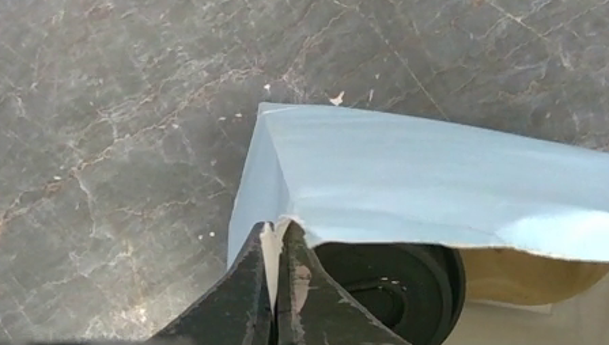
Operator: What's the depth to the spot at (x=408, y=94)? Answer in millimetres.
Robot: 391 millimetres
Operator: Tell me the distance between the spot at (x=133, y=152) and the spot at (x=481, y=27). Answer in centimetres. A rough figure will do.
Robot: 25 centimetres
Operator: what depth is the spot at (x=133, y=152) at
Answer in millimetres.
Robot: 367 millimetres
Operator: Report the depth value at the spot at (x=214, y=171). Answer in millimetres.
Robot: 372 millimetres
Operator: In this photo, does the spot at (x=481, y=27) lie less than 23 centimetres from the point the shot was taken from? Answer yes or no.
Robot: No
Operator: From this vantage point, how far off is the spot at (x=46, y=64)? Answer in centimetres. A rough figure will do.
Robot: 37 centimetres
